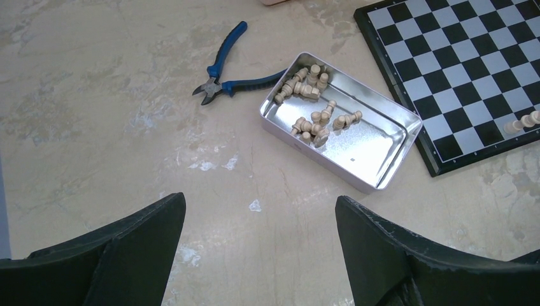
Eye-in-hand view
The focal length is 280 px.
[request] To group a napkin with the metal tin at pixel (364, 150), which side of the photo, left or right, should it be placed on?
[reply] right
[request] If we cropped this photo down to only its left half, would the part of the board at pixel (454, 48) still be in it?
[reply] no
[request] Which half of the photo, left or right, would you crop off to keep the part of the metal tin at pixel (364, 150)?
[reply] left
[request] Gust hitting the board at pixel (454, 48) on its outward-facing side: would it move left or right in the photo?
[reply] left
